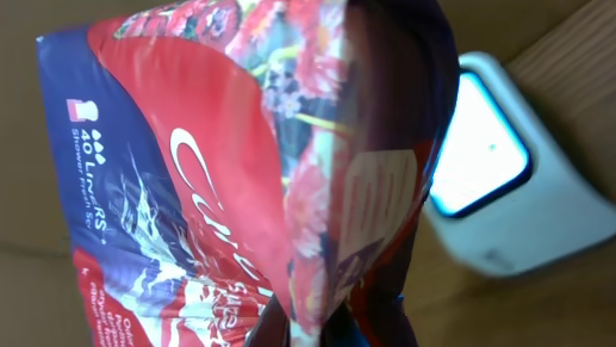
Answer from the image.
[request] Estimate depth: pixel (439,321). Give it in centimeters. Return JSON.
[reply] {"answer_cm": 32}
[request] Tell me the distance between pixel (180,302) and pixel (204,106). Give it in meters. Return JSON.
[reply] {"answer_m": 0.06}
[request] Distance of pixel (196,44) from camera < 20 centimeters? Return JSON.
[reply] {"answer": true}
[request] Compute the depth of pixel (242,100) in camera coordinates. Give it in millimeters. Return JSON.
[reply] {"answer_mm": 78}
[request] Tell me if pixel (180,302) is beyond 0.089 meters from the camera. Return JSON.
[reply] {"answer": true}
